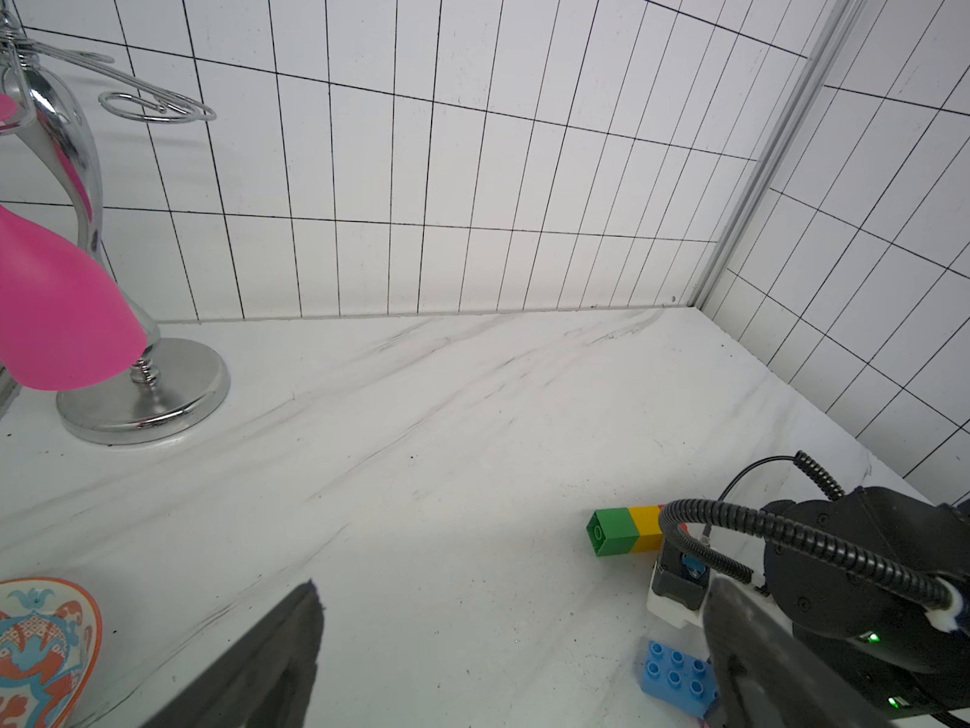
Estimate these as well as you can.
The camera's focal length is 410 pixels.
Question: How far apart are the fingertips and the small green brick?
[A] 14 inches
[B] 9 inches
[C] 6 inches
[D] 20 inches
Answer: A

